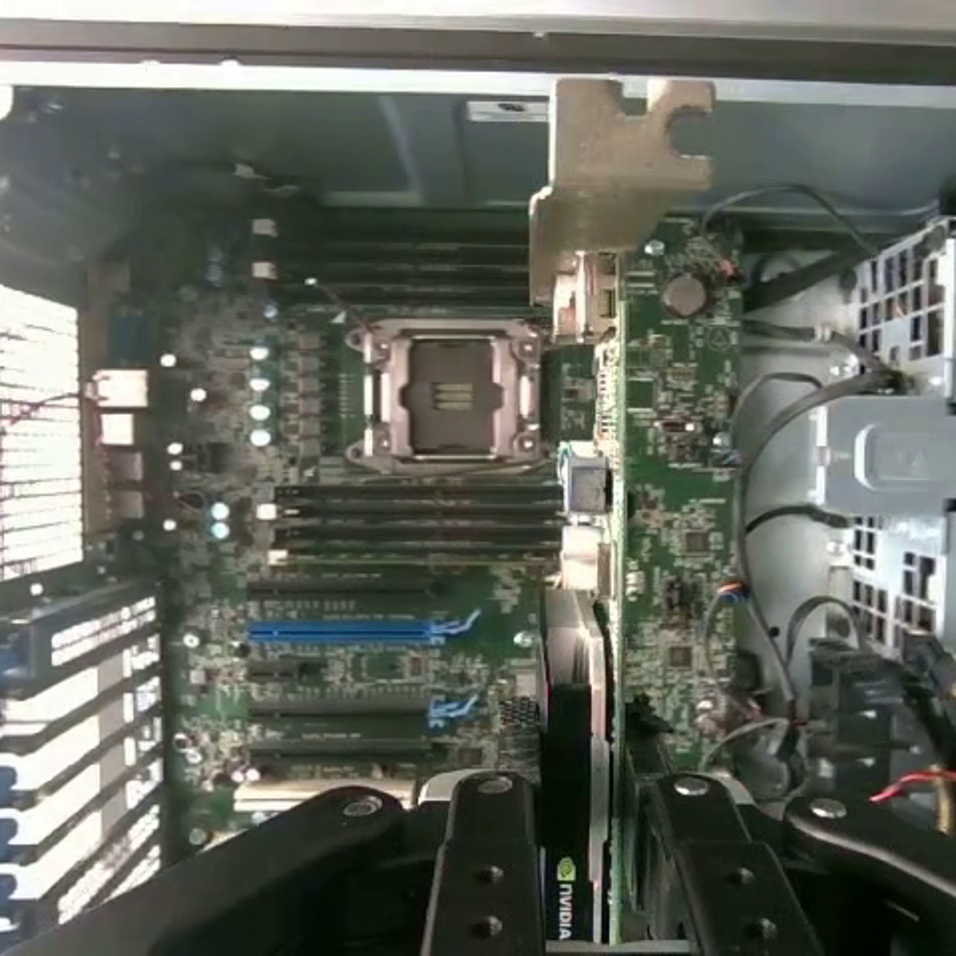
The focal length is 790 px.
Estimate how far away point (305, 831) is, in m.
0.09
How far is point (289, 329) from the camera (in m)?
0.38
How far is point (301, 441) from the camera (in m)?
0.38
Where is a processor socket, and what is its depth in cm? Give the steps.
Pixel: (451, 383)
Edge pixels: (365, 395), (538, 395)
Size in pixels = 538 - 365 = 173 px
True size ≈ 8.4 cm
Distance = focal length · true size / size in pixels = 790 · 8.4 / 173 = 38.4 cm
